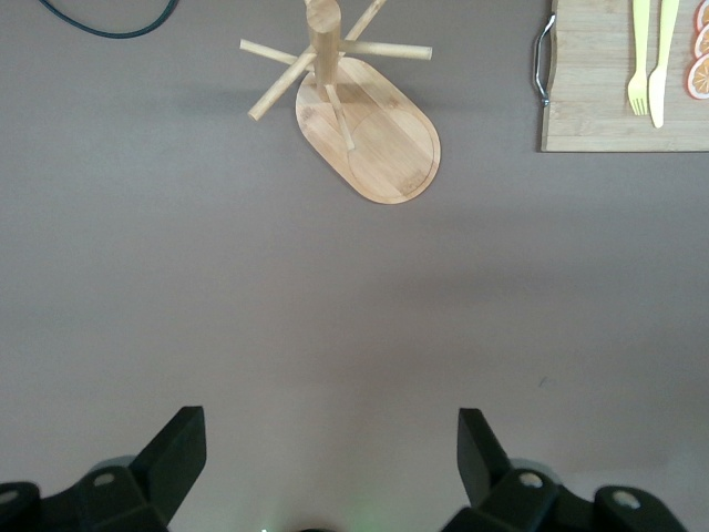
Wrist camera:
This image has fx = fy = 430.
Give the depth of the spot at pixel (181, 258) relative to the camera.
I'd say 60.8 centimeters.
The spot at pixel (392, 31) to the spot at pixel (248, 269), how far?
That's roughly 38.0 centimeters.
Who's closer to the camera, the spot at pixel (392, 31) or the spot at pixel (557, 296)?
The spot at pixel (392, 31), it seems.
